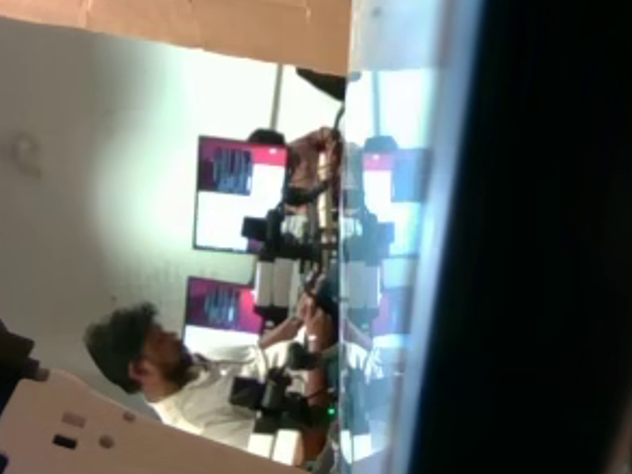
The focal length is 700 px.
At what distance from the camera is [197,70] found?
422.4cm

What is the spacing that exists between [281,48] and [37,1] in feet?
0.910

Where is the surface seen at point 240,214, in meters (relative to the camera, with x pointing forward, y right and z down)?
(3.830, -0.386, -0.123)

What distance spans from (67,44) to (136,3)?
3835 mm

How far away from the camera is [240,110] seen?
4.237m

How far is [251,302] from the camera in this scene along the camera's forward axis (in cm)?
375.5

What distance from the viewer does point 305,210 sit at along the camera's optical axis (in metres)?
3.407

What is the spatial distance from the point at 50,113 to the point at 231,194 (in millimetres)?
1432

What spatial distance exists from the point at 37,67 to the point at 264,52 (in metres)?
4.000

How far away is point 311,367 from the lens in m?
2.044

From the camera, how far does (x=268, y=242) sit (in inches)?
135.10

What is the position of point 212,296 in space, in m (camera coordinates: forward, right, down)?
(3.912, -0.541, 0.318)

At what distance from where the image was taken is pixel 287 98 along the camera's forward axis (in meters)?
4.146

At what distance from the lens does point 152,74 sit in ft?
14.037

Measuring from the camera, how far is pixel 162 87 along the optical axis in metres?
4.284

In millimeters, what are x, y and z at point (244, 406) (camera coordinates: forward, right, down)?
(2130, -201, 499)

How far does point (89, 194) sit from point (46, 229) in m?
0.383
